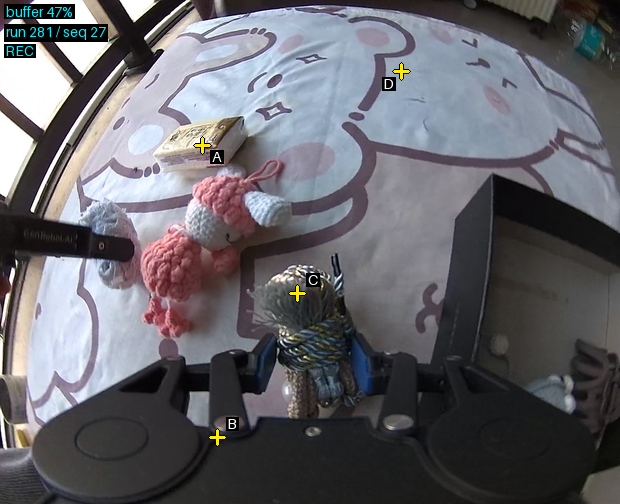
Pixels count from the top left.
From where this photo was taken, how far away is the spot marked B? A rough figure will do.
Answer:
5 cm.
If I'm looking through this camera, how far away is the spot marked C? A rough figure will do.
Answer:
13 cm.
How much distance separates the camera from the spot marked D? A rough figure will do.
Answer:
26 cm.
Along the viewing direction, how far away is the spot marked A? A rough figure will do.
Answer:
21 cm.
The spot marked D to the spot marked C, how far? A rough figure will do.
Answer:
29 cm.
